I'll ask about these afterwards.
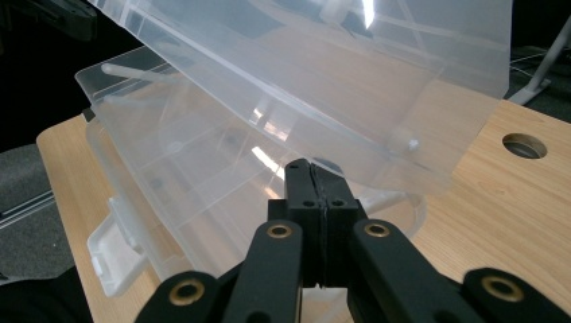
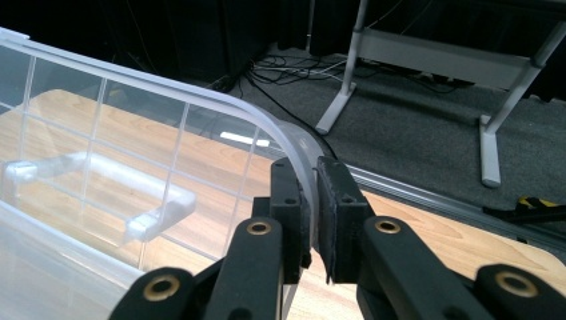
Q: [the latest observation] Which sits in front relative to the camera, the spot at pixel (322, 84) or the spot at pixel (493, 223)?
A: spot at pixel (493, 223)
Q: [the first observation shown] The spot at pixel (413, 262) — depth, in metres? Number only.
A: 0.059
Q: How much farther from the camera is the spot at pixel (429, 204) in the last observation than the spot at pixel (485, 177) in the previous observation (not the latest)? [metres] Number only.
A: 0.815
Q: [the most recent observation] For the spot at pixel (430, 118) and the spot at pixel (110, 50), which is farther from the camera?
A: spot at pixel (430, 118)
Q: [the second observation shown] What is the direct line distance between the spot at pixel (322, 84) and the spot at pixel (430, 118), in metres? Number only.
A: 0.632
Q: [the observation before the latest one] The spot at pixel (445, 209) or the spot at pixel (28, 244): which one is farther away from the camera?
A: spot at pixel (28, 244)
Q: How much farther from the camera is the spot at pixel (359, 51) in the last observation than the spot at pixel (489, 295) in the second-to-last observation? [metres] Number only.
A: 1.412
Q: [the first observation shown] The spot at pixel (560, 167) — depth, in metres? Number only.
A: 0.354
